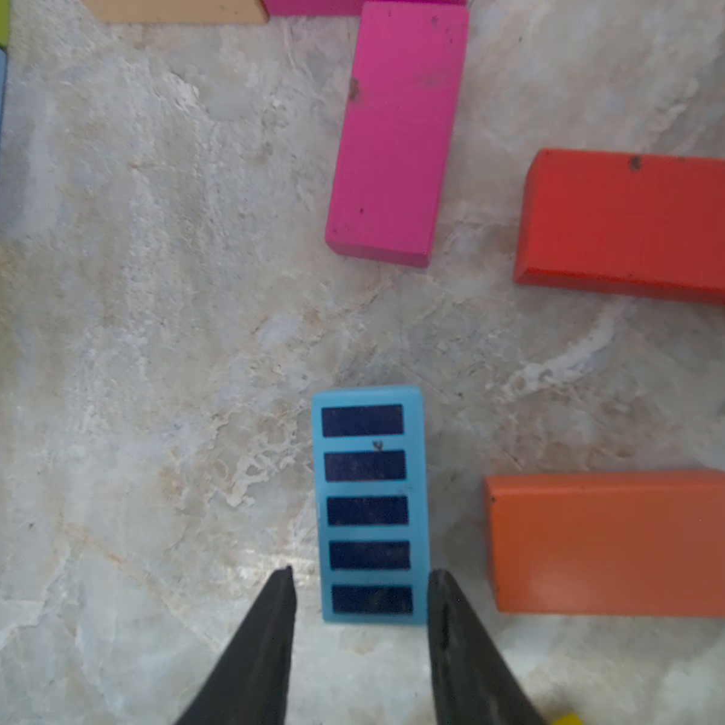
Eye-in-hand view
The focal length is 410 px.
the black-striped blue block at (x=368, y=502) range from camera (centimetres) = 10.5
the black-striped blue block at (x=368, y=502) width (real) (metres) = 0.028
